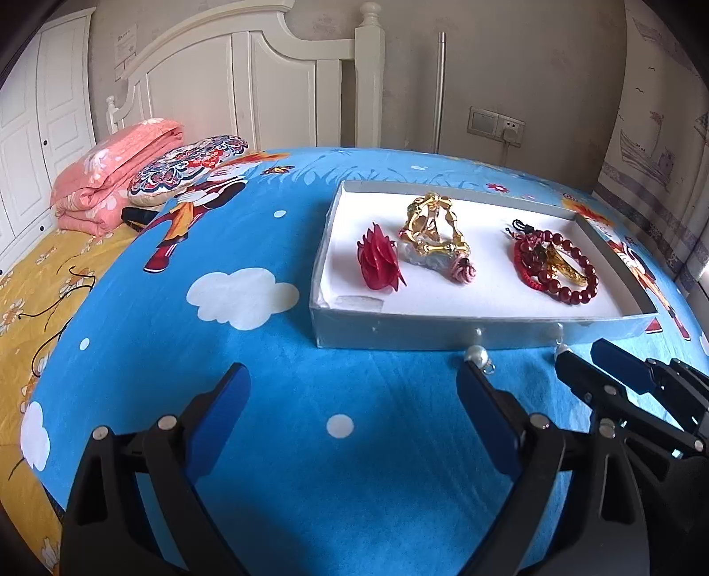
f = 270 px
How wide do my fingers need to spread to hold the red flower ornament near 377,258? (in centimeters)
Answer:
I'd put it at 2.3 centimeters.
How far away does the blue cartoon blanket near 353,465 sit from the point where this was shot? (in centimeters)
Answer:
The camera is 10.6 centimeters from the blue cartoon blanket near 353,465.
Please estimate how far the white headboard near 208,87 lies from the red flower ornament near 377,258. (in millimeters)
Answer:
They're about 1092 millimeters apart.
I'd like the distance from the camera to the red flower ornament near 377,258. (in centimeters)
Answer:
Maybe 15.9 centimeters.
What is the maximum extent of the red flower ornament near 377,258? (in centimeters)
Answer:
Probably 3.7 centimeters.
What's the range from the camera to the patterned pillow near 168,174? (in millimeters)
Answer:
Estimated at 508 millimeters.
